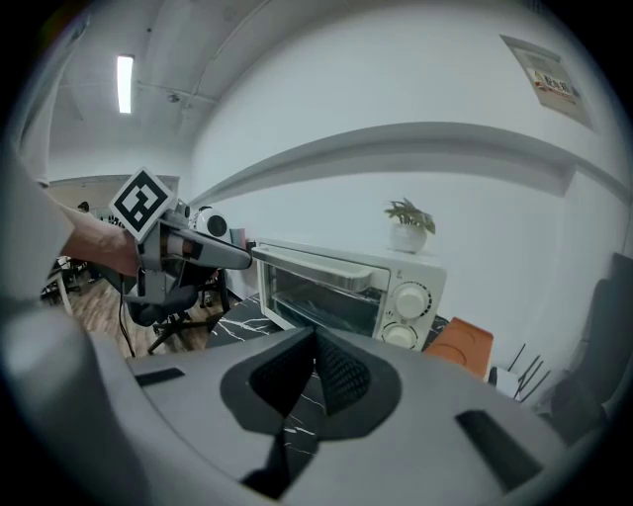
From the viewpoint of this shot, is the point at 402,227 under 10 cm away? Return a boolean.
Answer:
false
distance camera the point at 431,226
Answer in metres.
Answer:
0.181
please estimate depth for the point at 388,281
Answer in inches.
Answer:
7.6
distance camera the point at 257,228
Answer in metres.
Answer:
1.290
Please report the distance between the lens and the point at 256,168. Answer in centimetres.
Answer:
108.1
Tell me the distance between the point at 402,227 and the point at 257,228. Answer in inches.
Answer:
51.2
